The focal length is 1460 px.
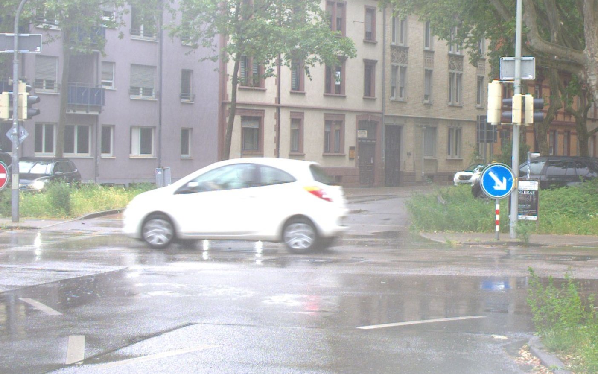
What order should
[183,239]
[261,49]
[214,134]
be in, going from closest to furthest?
[183,239] → [261,49] → [214,134]

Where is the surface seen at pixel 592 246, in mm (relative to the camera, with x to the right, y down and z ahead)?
(5495, 1115, 27291)

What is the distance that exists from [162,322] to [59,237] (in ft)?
59.4

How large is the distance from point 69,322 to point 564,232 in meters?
10.8

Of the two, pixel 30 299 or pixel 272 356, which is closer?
pixel 272 356

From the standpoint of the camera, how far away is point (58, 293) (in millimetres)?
30154

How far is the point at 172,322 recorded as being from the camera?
12.5 metres

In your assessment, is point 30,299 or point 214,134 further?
point 214,134

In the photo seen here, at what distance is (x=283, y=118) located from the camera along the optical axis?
76.7m

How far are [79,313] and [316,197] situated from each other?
30.5 feet

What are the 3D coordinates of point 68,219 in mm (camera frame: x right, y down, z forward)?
(-5235, 735, 33352)

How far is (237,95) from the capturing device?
7316 cm

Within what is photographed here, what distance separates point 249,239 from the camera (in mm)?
22938

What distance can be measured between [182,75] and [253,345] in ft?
193

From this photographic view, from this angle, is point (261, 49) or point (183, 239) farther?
point (261, 49)

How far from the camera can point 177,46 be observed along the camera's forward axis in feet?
227

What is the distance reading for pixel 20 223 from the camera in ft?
98.6

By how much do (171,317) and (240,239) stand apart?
10076mm

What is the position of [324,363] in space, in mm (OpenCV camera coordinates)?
(181, 1257, 10476)

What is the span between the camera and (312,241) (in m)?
22.7

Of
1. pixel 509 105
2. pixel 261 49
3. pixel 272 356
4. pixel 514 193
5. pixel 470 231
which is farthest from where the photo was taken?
pixel 261 49

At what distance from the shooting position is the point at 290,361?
415 inches

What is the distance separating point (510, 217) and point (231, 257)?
6.87 meters
